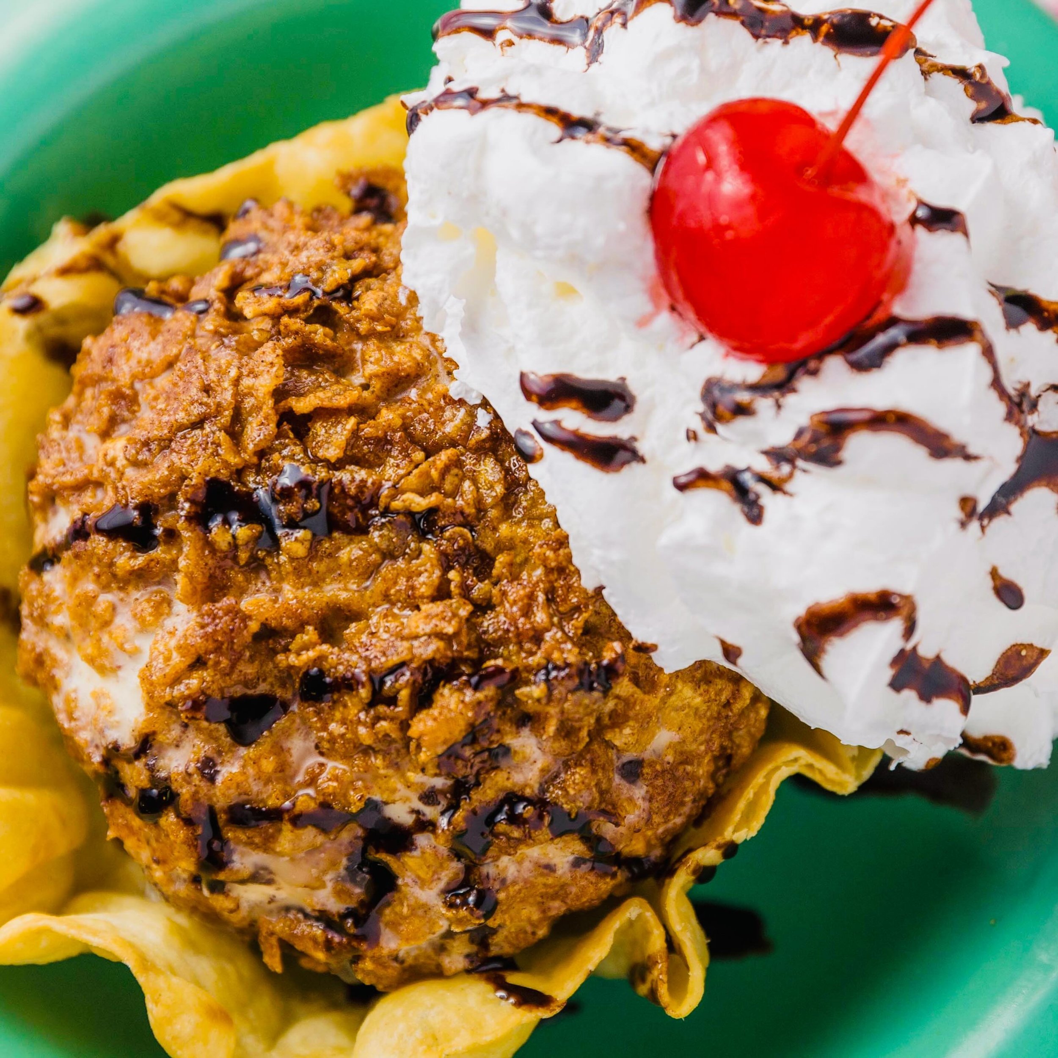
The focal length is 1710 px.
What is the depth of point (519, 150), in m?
0.14
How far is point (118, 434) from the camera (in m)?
0.17
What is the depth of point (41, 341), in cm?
18.7
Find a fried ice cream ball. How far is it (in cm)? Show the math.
Pixel: (344, 622)
Opposite edges: (134, 292), (541, 933)
Apparent span = sqrt((541 - 134)^2 + (933 - 292)^2) = 759 px
True span ≈ 7.0 cm
Distance from the camera = focal length * true span / apparent span = 1710 * 7.0 / 759 = 15.8 cm
